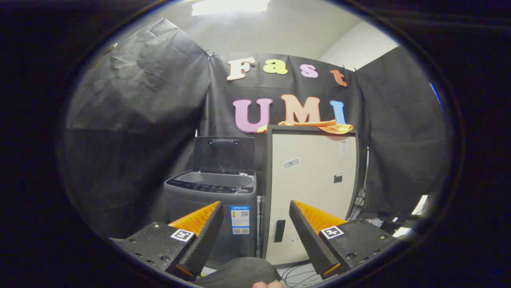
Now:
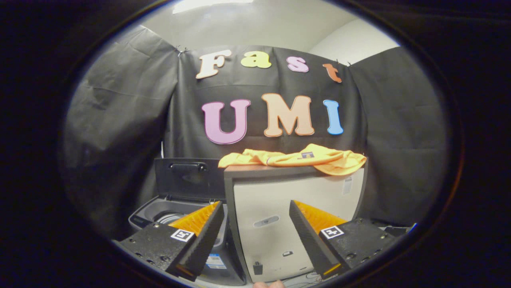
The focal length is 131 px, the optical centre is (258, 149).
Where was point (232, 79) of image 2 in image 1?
[257, 82]
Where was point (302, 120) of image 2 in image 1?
[313, 116]
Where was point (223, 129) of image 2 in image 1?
[250, 121]
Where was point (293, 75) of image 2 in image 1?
[305, 80]
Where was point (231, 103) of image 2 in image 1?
[257, 101]
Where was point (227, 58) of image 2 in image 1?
[252, 64]
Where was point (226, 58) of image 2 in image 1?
[251, 64]
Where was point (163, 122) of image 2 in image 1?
[200, 112]
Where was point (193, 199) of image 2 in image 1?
[225, 171]
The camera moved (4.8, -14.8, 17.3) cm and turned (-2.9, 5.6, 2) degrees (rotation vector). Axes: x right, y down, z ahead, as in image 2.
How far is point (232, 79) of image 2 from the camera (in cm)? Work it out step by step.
Same point in image 1: (257, 82)
Lens distortion: too large to triangulate
Depth ≈ 73.2 cm
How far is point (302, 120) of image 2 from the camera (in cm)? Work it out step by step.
Same point in image 1: (313, 116)
Lens distortion: too large to triangulate
Depth ≈ 76.0 cm
